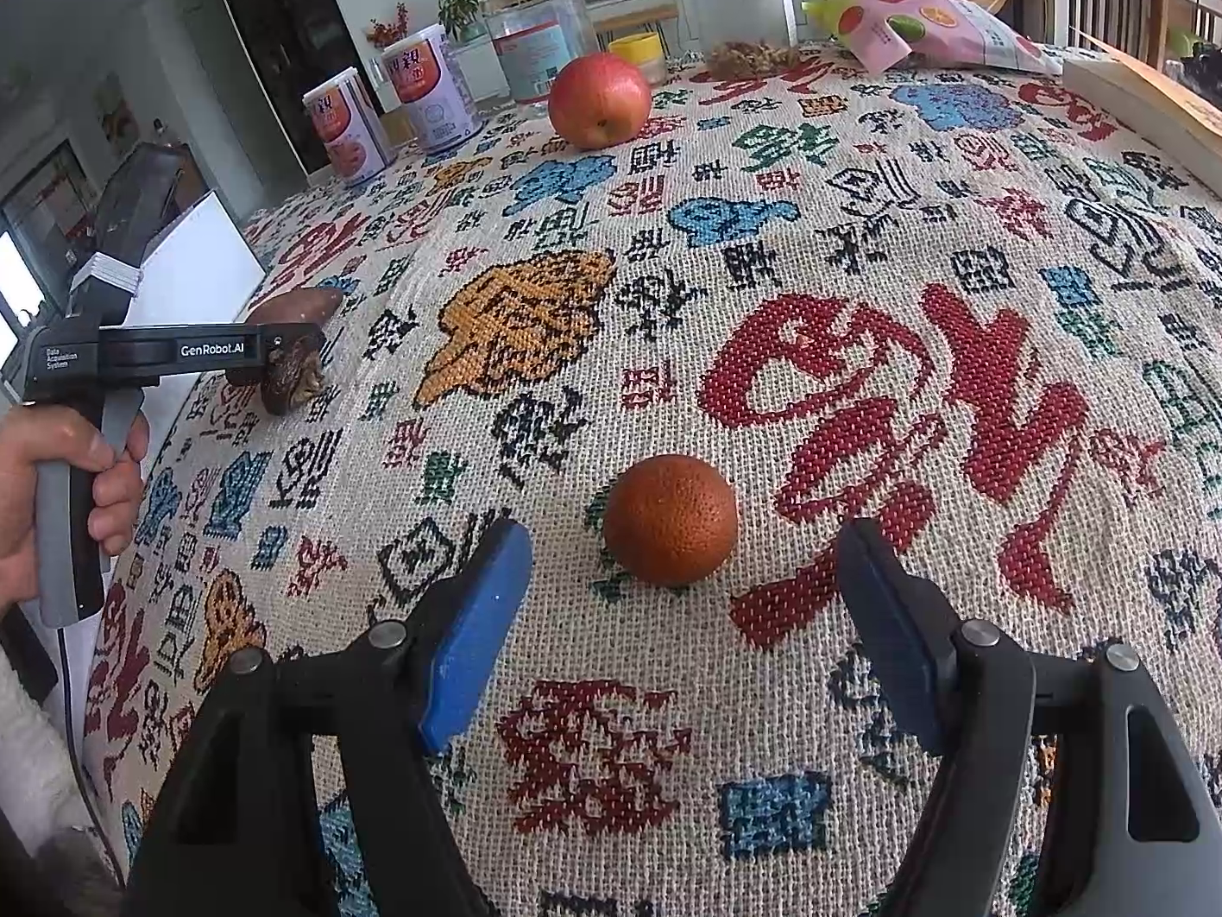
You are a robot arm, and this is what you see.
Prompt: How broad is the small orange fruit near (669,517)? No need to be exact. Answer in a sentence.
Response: Measured across, the small orange fruit near (669,517) comes to 3 cm.

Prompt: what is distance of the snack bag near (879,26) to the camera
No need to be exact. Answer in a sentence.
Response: The distance from the camera to the snack bag near (879,26) is 31 cm.

